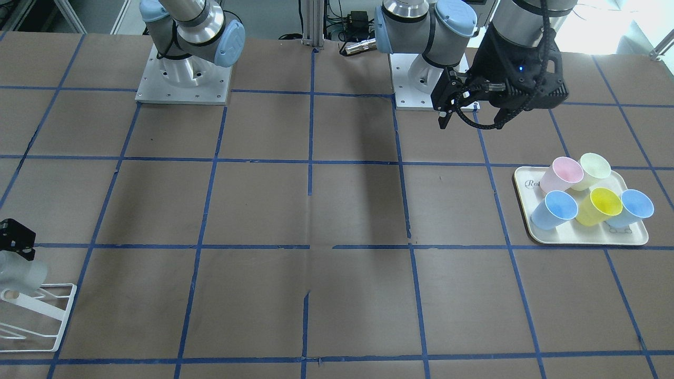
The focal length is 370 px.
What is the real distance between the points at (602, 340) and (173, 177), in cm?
105.0
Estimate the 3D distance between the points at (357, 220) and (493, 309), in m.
0.360
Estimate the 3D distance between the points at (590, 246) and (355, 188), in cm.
58.4
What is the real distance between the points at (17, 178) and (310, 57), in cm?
84.8
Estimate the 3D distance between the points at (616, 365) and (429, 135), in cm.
67.0
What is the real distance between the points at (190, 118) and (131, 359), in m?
0.619
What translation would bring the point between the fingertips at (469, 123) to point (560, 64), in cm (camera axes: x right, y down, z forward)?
4.2, -3.6, -16.8
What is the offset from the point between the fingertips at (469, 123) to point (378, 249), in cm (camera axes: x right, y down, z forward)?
-11.4, 24.3, 27.7
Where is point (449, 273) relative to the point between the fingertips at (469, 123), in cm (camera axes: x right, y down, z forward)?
4.4, 29.5, 25.3
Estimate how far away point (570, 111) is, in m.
1.102
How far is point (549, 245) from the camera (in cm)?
87.7
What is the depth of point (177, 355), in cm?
72.6
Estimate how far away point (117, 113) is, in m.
1.028
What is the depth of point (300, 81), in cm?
110.4
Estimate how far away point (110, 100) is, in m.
1.045
